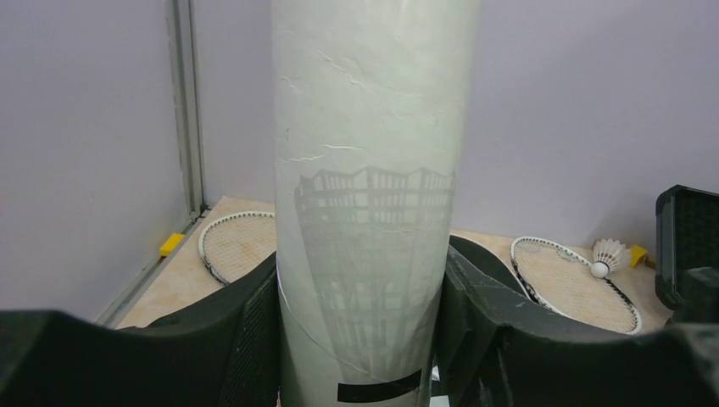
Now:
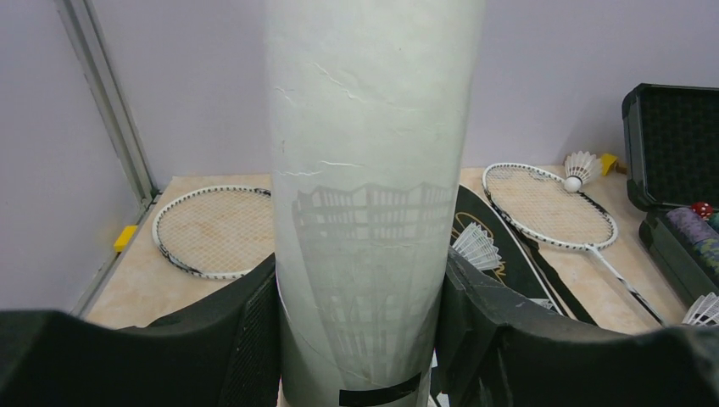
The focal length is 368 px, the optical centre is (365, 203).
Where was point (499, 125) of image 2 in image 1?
[534, 201]
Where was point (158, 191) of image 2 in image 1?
[207, 206]
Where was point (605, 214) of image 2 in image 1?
[630, 305]
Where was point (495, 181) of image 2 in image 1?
[523, 254]
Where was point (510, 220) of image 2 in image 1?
[534, 294]
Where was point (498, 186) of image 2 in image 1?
[526, 259]
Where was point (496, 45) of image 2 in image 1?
[540, 128]
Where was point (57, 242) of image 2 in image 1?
[118, 236]
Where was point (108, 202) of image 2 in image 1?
[164, 208]
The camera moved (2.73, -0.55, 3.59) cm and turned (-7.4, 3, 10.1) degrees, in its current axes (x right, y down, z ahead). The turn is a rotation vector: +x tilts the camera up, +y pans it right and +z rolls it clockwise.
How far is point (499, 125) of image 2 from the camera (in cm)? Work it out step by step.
Match in image 1: (534, 201)
Lens distortion: small
Corrected for the turn = (534, 201) rotated by (7.4, -3, -10.1) degrees = (506, 126)
Shift in x = 506 - 499 = 7 px, too small to triangulate
Depth ≈ 67.9 cm
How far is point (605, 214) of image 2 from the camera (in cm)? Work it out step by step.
Match in image 1: (630, 305)
Lens distortion: small
Corrected for the turn = (630, 305) rotated by (7.4, -3, -10.1) degrees = (606, 210)
Shift in y = 210 - 214 = -4 px, too small to triangulate
Depth ≈ 60.1 cm
